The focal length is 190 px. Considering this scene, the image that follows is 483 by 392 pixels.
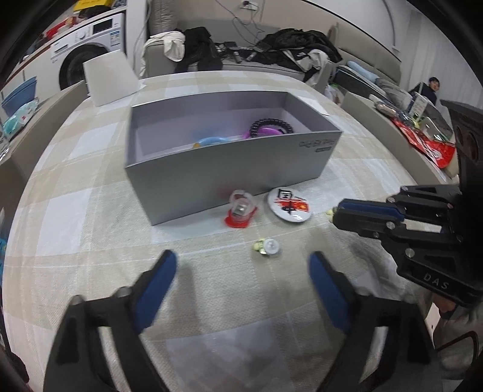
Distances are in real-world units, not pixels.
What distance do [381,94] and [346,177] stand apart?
1.789 metres

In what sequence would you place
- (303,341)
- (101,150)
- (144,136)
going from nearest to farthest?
(303,341) → (144,136) → (101,150)

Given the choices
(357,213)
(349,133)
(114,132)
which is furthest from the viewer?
(349,133)

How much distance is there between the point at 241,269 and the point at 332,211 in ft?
0.286

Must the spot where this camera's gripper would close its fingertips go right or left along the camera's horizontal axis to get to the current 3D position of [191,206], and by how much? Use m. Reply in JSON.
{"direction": "left", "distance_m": 0.039}

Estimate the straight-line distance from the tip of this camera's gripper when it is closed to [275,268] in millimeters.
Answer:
27

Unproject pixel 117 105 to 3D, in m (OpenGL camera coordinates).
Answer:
(-0.249, 0.201, -0.271)

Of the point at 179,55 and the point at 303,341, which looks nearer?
the point at 303,341

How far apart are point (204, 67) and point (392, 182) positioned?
1.111 meters

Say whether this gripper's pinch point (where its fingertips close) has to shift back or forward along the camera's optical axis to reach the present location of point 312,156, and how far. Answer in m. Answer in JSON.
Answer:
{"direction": "forward", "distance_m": 0.029}

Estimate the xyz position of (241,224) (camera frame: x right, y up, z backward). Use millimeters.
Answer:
(0, -15, -148)

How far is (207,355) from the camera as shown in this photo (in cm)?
8.7

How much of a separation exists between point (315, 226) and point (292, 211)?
27 millimetres

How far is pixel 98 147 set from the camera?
0.190 metres

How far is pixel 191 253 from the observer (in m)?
0.130

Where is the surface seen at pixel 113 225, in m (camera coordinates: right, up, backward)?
(-0.110, -0.017, -0.131)

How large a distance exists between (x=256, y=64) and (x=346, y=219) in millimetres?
1258

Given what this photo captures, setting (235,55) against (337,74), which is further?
(337,74)

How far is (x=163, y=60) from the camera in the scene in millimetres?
738

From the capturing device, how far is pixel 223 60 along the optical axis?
3.088 feet

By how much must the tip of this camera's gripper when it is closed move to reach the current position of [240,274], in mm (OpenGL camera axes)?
(-1, -14, 6)

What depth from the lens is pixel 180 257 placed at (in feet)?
0.414

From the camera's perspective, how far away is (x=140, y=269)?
0.377ft

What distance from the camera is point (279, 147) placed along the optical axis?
0.428ft

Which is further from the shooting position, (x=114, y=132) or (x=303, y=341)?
(x=114, y=132)

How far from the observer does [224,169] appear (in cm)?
12.5
